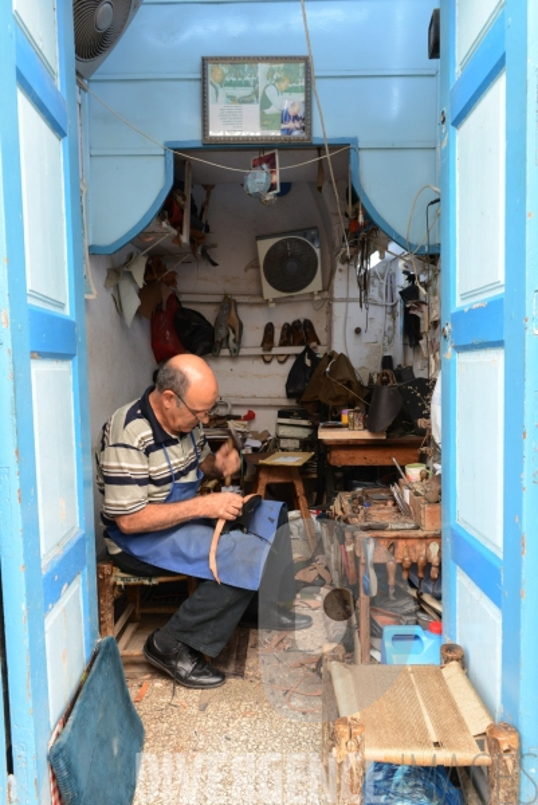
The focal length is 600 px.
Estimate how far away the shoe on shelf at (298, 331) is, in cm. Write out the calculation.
Opposite edges: (296, 319), (299, 345)
Physical span ~ 29.8 cm
Apparent span = sqrt((299 - 296)**2 + (345 - 319)**2) = 26 px
Distance = focal length * physical span / apparent span = 600 * 29.8 / 26 = 687.7 cm
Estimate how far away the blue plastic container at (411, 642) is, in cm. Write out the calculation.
Opposite edges: (381, 644), (441, 645)
Physical span ~ 25.1 cm
Apparent span = sqrt((441 - 381)**2 + (645 - 644)**2) = 60 px
Distance = focal length * physical span / apparent span = 600 * 25.1 / 60 = 251.0 cm
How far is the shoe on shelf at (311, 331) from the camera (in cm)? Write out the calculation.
Opposite edges: (304, 319), (315, 346)
Physical span ~ 32.7 cm
Apparent span = sqrt((315 - 304)**2 + (346 - 319)**2) = 29 px
Distance = focal length * physical span / apparent span = 600 * 32.7 / 29 = 676.6 cm
